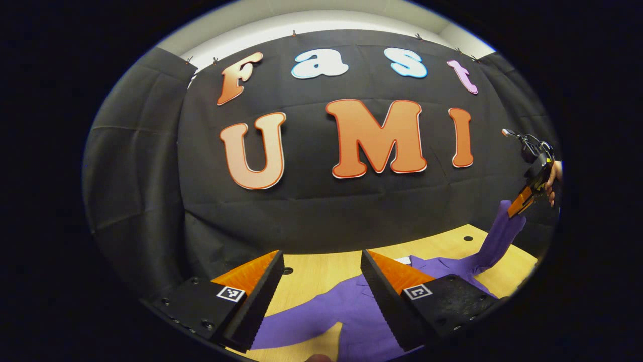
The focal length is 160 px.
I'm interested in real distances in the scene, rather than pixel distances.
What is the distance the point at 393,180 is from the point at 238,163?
0.65 metres

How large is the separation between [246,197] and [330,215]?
1.254ft

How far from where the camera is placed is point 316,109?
0.55 m

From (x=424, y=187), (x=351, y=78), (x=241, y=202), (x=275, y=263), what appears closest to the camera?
(x=275, y=263)

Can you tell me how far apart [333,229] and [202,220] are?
723 mm

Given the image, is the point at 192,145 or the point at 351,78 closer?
the point at 351,78

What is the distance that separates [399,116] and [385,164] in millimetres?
224

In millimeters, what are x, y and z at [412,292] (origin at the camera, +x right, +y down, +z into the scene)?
(51, 69, 59)

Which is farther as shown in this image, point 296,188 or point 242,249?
point 242,249

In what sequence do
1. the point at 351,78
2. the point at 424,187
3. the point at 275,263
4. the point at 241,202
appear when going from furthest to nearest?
the point at 241,202 → the point at 424,187 → the point at 351,78 → the point at 275,263

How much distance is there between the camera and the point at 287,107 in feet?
1.82

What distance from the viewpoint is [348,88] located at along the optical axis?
1.693 feet

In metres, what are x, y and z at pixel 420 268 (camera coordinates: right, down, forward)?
(0.363, 0.351, 0.429)

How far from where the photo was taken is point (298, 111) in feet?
1.82

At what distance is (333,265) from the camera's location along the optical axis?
597mm

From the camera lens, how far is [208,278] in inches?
23.28

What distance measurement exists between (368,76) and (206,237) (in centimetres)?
119.5

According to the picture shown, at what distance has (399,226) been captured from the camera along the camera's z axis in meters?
0.65

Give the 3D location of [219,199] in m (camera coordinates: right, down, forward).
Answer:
(-0.503, 0.086, 0.677)

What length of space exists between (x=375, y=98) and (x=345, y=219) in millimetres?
571

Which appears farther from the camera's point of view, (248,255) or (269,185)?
(248,255)

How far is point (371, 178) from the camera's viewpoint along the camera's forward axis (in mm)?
592

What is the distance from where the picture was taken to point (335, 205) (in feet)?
2.08
